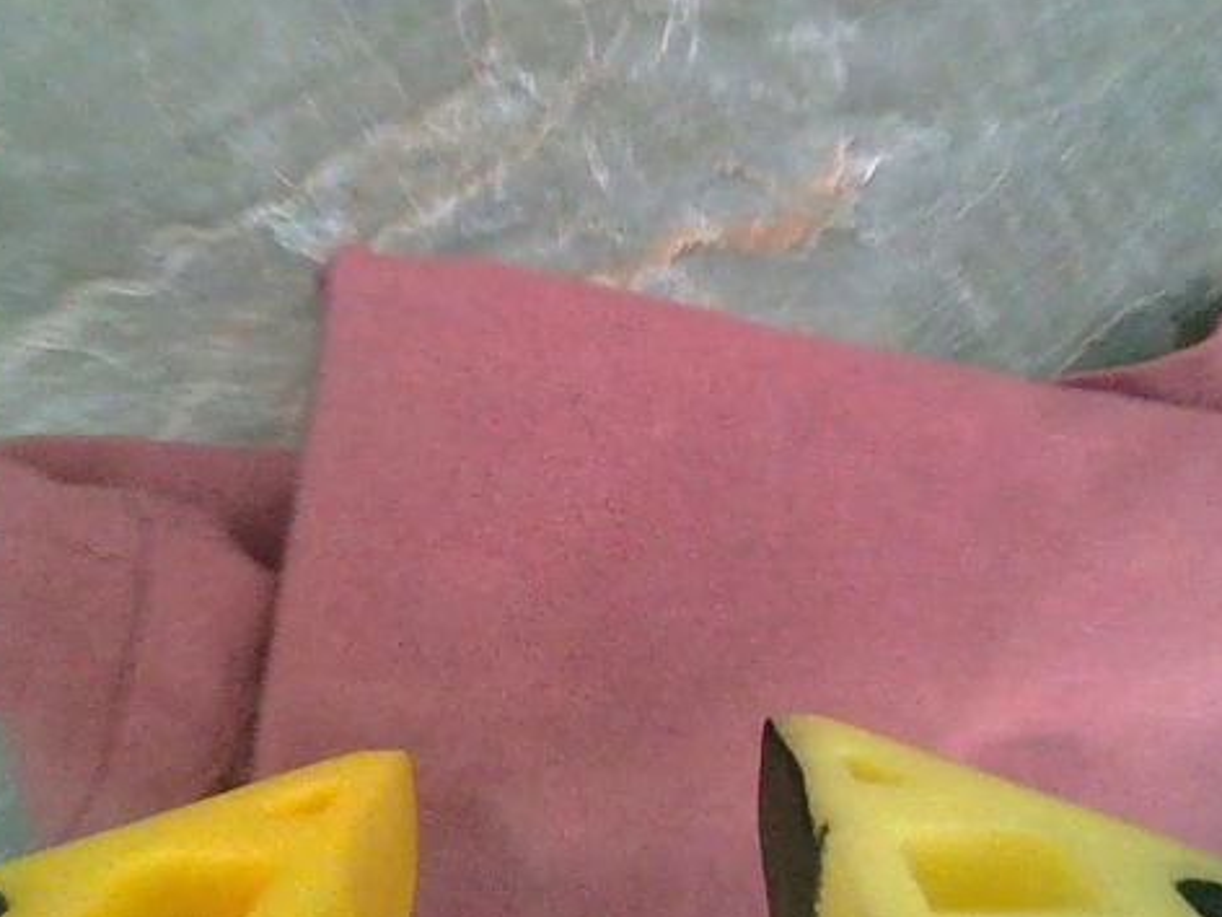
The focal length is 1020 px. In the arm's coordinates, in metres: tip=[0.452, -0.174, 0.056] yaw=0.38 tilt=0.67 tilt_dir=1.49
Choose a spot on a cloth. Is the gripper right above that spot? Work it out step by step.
Cloth: at (588, 529)
Spot straight below the gripper: (508, 721)
Gap right in the image ≈ 0.010 m
Gap up in the image ≈ 0.022 m
Image right, in the arm's axes = (cos(yaw), sin(yaw)) = (cos(0.38), sin(0.38)) = (0.929, 0.371)
Image up, in the arm's axes = (-sin(yaw), cos(yaw)) = (-0.371, 0.929)
Move = gap right × image right + gap up × image up = 0.010 × (0.929, 0.371) + 0.022 × (-0.371, 0.929) = (0.001, 0.024) m
Target = tip + move = (0.452, -0.174) + (0.001, 0.024) = (0.453, -0.150) m
Distance to move = √(0.001² + 0.024²) = 0.024 m
Lined up (within 0.02 m)? 0.024 ≥ 0.02, so no
